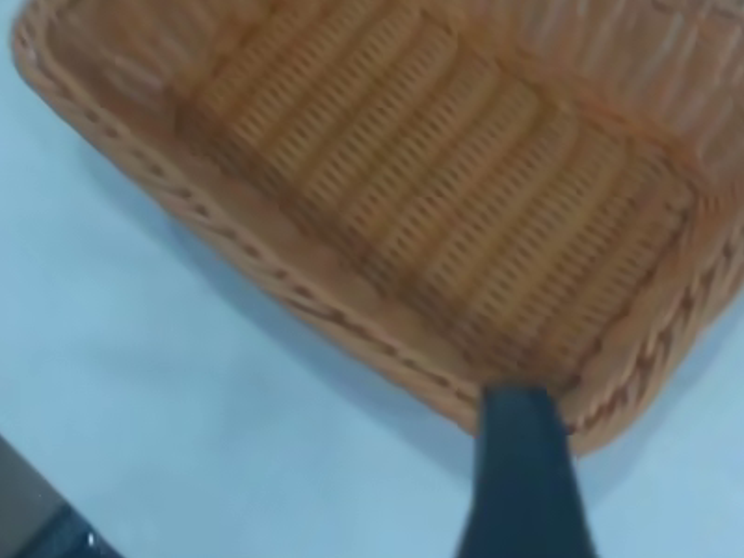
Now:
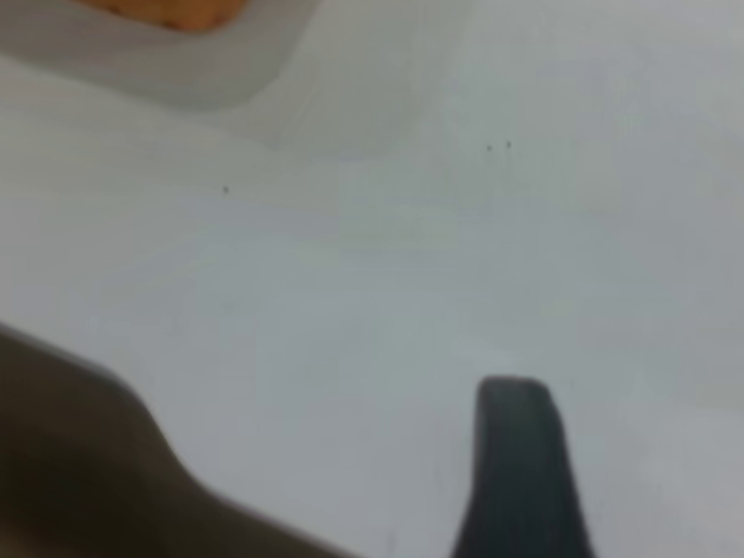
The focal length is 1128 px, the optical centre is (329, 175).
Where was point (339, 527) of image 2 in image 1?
out of view
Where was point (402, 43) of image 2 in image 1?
out of view
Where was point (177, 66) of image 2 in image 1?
hidden
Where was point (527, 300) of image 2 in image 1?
out of view
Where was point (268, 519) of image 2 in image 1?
out of view
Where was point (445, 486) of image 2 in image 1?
out of view
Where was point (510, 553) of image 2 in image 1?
on the gripper
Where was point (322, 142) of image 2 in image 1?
out of view
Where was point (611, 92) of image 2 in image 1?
out of view
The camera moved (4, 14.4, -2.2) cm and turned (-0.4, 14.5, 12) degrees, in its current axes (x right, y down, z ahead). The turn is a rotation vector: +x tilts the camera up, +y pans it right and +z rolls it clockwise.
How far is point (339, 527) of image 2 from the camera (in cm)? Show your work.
In image 1: out of view, so can't triangulate
Estimated depth ≈ 39.3 cm
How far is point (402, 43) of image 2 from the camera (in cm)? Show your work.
In image 1: out of view, so can't triangulate
Estimated depth ≈ 48.0 cm
